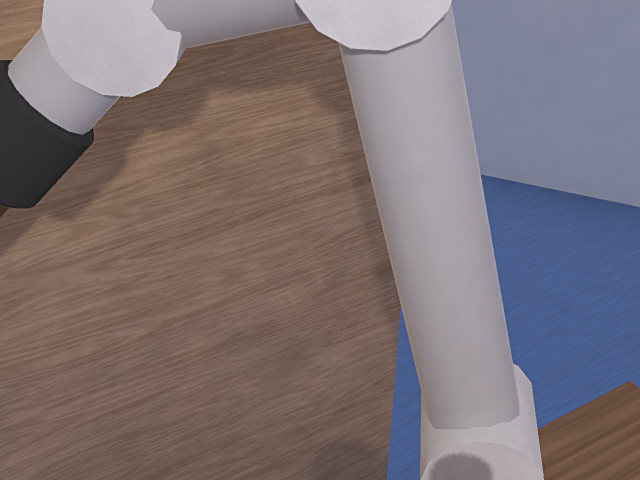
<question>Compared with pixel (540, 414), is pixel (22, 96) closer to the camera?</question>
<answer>Yes.</answer>
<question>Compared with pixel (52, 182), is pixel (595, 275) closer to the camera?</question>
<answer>No.</answer>
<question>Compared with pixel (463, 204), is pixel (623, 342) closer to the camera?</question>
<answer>No.</answer>
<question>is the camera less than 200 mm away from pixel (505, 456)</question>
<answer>No.</answer>
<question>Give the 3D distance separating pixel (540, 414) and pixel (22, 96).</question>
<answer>The estimated distance from pixel (22, 96) to pixel (540, 414) is 1601 mm.</answer>
